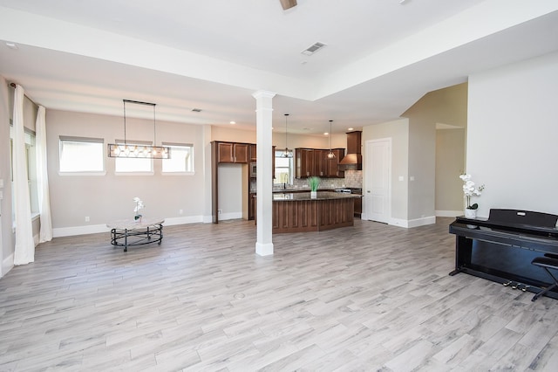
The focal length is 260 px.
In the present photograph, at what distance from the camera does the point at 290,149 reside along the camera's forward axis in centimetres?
965

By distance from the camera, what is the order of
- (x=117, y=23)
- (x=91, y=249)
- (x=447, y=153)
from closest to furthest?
(x=117, y=23) < (x=91, y=249) < (x=447, y=153)

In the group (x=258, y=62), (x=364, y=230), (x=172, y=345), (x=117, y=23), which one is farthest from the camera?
(x=364, y=230)

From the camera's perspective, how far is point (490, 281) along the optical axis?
3518 millimetres

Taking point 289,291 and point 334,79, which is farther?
point 334,79

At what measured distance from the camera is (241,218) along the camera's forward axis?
8.47m

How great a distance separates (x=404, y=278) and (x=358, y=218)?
499 centimetres

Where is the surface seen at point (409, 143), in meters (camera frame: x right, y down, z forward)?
(3.47, -1.13, 6.98)

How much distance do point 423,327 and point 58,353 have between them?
3147mm

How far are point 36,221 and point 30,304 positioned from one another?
3363mm

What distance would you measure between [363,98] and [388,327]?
13.3 feet

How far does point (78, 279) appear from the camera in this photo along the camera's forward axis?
3.64 meters

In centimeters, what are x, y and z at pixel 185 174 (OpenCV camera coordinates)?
(-274, -34, 767)

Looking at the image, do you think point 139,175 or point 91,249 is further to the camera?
point 139,175

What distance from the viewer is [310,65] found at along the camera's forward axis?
14.3 feet

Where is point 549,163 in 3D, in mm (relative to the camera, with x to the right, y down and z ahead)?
(3406, -280, 3303)

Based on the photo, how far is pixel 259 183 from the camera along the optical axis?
4711 mm

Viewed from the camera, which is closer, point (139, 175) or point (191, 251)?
point (191, 251)

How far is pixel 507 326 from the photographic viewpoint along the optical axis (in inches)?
97.2

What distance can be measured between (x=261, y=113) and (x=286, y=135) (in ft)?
15.5

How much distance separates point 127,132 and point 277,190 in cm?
480

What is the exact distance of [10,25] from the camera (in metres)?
2.86

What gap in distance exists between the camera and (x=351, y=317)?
8.62 feet
